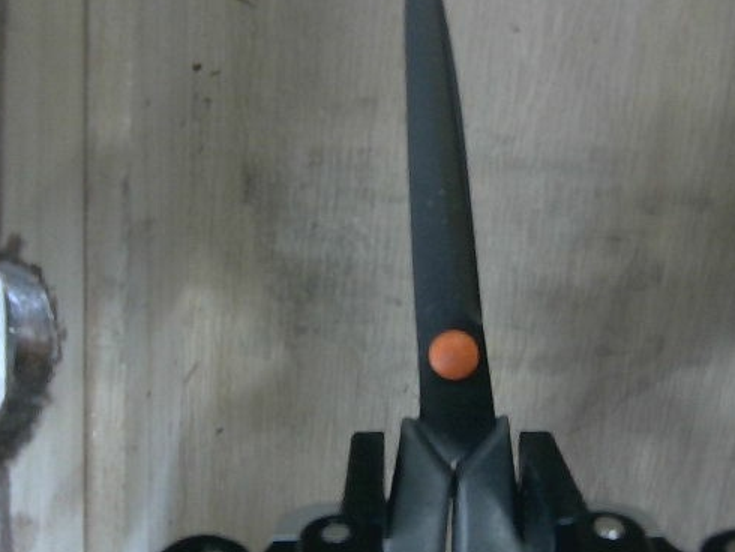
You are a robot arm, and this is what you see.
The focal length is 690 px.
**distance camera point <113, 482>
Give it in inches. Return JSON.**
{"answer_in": 6.3}

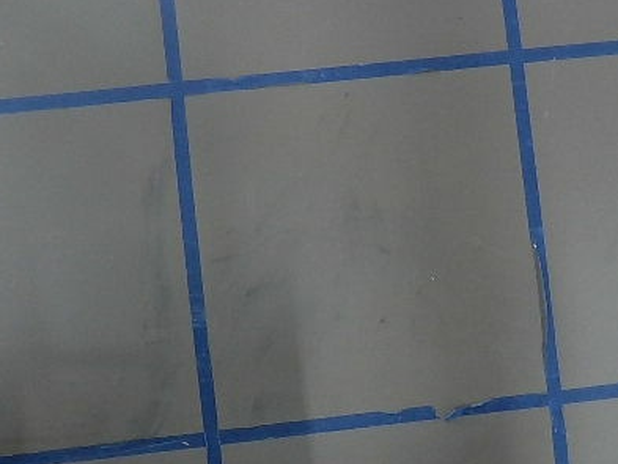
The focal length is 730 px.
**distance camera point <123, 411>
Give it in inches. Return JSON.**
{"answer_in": 19.4}

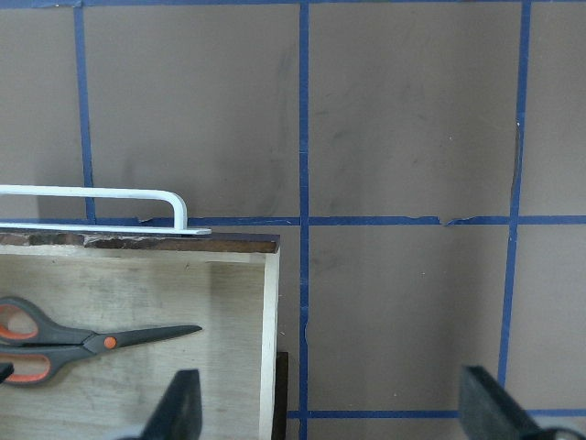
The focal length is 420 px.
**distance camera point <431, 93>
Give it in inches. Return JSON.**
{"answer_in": 18.2}

